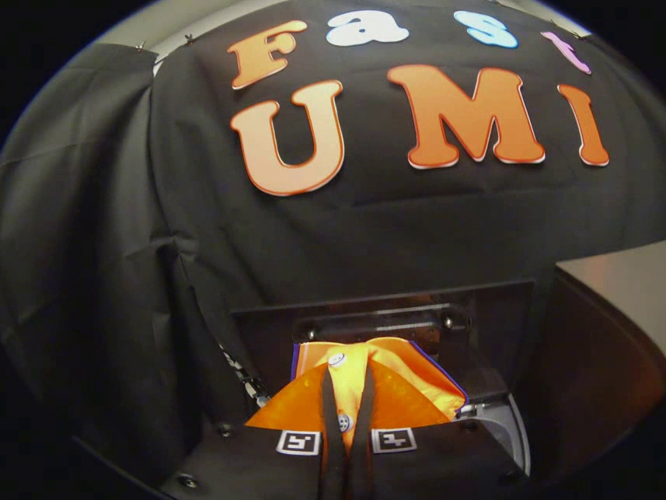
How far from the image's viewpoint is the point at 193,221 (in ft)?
2.33

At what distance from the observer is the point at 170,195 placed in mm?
681

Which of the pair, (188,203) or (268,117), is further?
(188,203)

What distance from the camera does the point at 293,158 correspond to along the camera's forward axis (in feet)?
2.03

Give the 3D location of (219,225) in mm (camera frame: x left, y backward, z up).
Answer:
(354, -737, 88)

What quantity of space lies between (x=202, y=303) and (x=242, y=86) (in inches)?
31.88

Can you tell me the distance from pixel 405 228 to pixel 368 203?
4.37 inches

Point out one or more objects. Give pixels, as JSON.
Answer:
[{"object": "orange garment", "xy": [400, 393]}]

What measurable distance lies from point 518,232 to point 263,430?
0.67 m

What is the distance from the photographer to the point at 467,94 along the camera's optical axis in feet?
1.50

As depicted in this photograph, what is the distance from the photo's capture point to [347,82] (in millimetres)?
530

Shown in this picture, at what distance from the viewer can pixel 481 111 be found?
0.46 m

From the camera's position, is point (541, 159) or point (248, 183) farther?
point (248, 183)

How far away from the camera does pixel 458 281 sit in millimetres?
583

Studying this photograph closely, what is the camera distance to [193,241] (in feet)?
2.34

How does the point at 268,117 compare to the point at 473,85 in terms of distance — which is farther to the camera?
the point at 268,117

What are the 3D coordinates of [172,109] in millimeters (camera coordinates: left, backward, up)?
(592, -641, 589)

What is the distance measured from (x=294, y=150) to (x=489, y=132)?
0.49 meters
